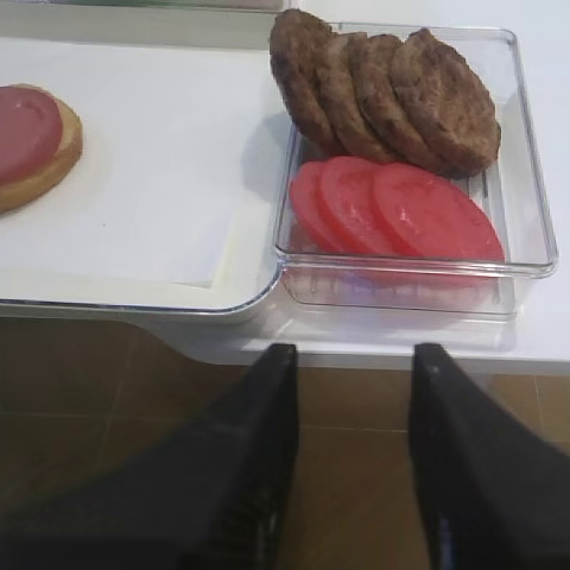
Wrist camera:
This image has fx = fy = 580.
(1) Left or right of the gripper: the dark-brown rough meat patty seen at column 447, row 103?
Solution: Right
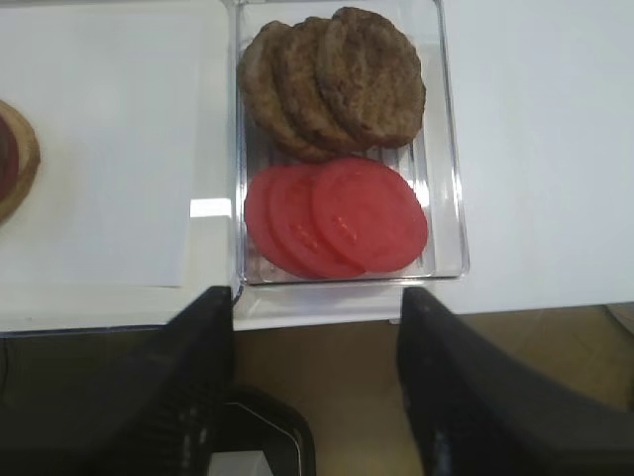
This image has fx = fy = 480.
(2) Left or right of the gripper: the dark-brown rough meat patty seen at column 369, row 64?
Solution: Right
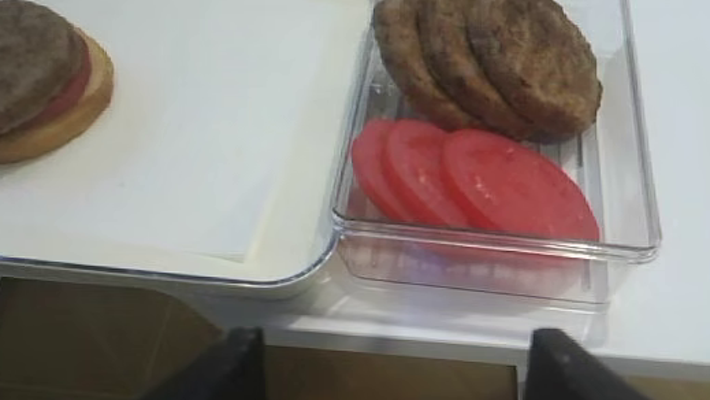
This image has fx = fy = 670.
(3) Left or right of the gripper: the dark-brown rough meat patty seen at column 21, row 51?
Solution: Left
